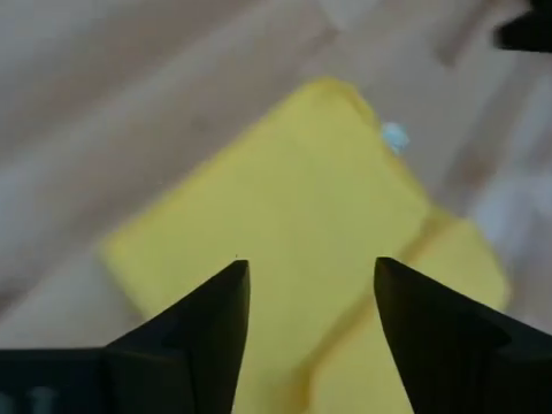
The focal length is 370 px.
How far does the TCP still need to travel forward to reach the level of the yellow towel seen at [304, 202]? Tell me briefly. Something like 11.8 cm.
